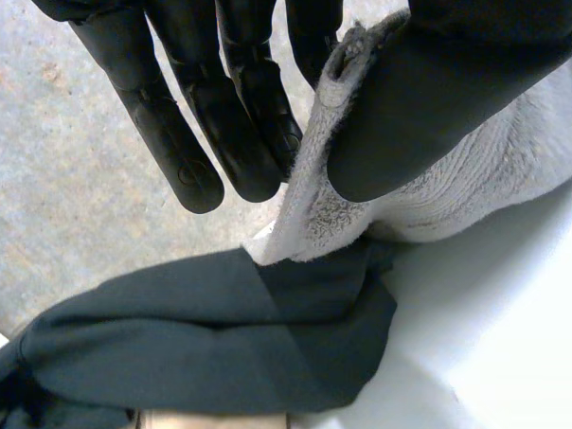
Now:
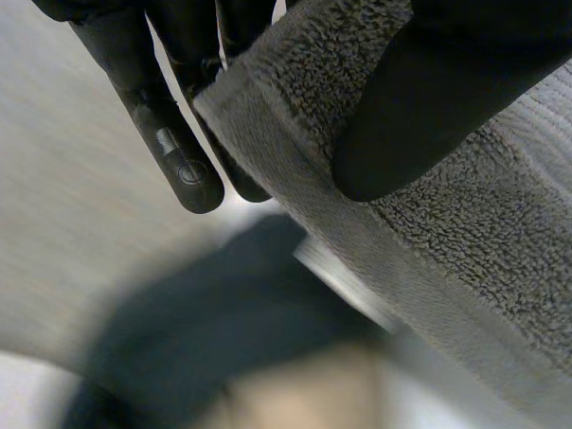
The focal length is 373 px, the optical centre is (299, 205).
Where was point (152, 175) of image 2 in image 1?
[163, 192]
